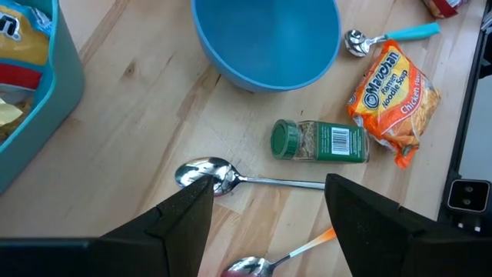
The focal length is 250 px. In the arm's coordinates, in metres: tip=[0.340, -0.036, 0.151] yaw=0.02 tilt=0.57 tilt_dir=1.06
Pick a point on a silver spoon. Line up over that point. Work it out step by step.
Silver spoon: at (211, 165)
Where the gripper would land: (210, 178)
Gap right in the image ≈ -0.001 m
Gap up in the image ≈ 0.013 m
Image right, in the arm's axes = (cos(yaw), sin(yaw)) = (cos(0.02), sin(0.02)) = (1.000, 0.020)
Image up, in the arm's axes = (-sin(yaw), cos(yaw)) = (-0.020, 1.000)
Move = gap right × image right + gap up × image up = -0.001 × (1.000, 0.020) + 0.013 × (-0.020, 1.000) = (-0.001, 0.013) m
Goal = tip + move = (0.340, -0.036) + (-0.001, 0.013) = (0.339, -0.023) m
Length of the move = √((-0.001)² + 0.013²) = 0.013 m
Lined up before moving (within 0.02 m)? 0.013 < 0.02, so yes
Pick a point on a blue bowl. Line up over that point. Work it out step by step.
Blue bowl: at (270, 38)
Where the gripper would land: (210, 178)
Gap right in the image ≈ 0.067 m
Gap up in the image ≈ 0.165 m
Image right, in the arm's axes = (cos(yaw), sin(yaw)) = (cos(0.02), sin(0.02)) = (1.000, 0.020)
Image up, in the arm's axes = (-sin(yaw), cos(yaw)) = (-0.020, 1.000)
Move = gap right × image right + gap up × image up = 0.067 × (1.000, 0.020) + 0.165 × (-0.020, 1.000) = (0.064, 0.166) m
Goal = tip + move = (0.340, -0.036) + (0.064, 0.166) = (0.404, 0.130) m
Length of the move = √(0.064² + 0.166²) = 0.178 m
Lined up before moving (within 0.02 m)? 0.178 ≥ 0.02, so no
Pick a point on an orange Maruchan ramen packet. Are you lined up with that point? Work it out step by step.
Orange Maruchan ramen packet: at (393, 102)
Where the gripper would land: (210, 178)
Gap right in the image ≈ 0.219 m
Gap up in the image ≈ 0.092 m
Image right, in the arm's axes = (cos(yaw), sin(yaw)) = (cos(0.02), sin(0.02)) = (1.000, 0.020)
Image up, in the arm's axes = (-sin(yaw), cos(yaw)) = (-0.020, 1.000)
Move = gap right × image right + gap up × image up = 0.219 × (1.000, 0.020) + 0.092 × (-0.020, 1.000) = (0.217, 0.096) m
Goal = tip + move = (0.340, -0.036) + (0.217, 0.096) = (0.557, 0.060) m
Length of the move = √(0.217² + 0.096²) = 0.237 m
Lined up (within 0.02 m)? 0.237 ≥ 0.02, so no
